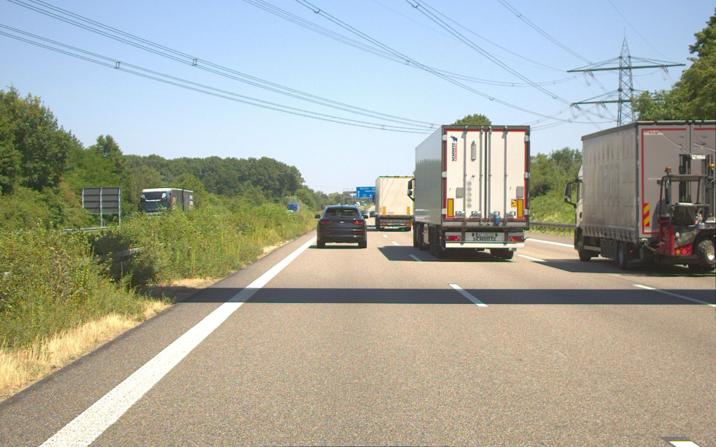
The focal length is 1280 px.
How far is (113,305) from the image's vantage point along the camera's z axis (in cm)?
1761

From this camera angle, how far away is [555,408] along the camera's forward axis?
9.99m

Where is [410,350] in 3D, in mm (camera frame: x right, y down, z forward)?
(601, 1429, 13979)

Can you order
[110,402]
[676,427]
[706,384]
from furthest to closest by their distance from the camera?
1. [706,384]
2. [110,402]
3. [676,427]

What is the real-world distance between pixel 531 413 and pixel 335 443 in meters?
2.00

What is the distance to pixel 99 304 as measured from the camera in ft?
56.4

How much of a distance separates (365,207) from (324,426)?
40.2 metres

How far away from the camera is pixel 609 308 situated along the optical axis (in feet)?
66.1

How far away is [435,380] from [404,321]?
20.2ft

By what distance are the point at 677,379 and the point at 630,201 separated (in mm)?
21481

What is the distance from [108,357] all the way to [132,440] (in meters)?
4.85

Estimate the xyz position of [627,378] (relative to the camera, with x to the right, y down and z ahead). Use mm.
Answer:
(2471, 1443, 11615)

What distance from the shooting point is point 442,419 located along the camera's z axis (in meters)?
9.39

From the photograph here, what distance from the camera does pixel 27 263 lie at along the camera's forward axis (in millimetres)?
15635

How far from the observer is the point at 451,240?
38.7 m

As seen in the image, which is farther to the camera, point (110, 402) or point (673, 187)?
point (673, 187)

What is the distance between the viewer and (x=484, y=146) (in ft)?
120

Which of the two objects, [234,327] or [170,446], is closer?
[170,446]

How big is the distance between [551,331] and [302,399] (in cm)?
662

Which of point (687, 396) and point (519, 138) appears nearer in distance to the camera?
point (687, 396)

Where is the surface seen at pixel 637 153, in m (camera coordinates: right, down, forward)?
(7.03, -1.62, 31.82)

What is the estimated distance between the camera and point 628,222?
32688mm

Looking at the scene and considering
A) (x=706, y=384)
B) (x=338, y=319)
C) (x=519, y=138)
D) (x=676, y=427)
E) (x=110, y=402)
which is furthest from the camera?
(x=519, y=138)
